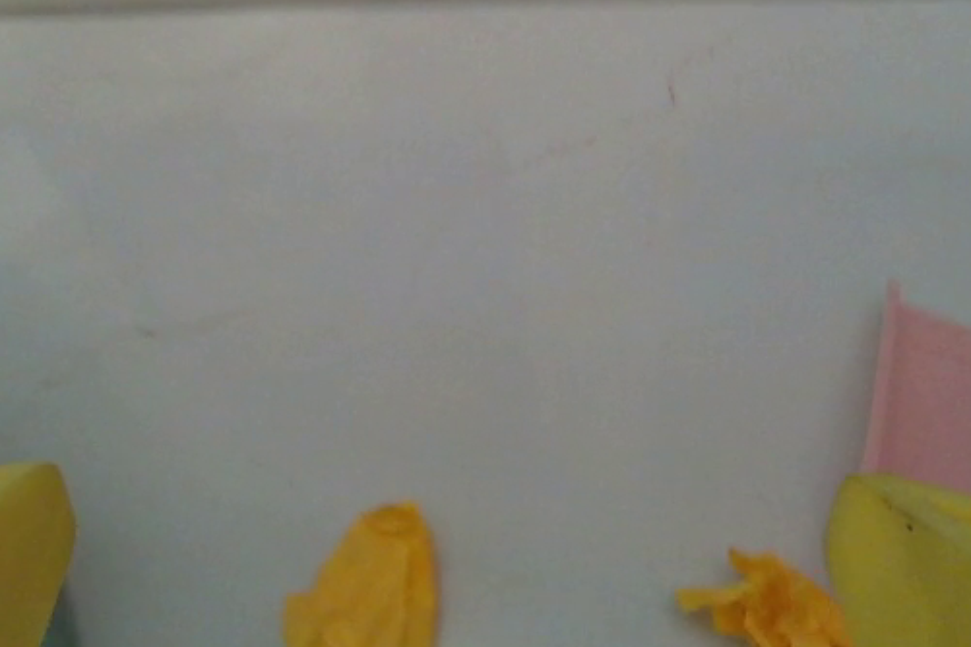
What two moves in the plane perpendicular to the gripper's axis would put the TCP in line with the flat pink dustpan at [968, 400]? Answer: right: 6.4 in, down: 3.2 in
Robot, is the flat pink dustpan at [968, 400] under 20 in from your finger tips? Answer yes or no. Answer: yes
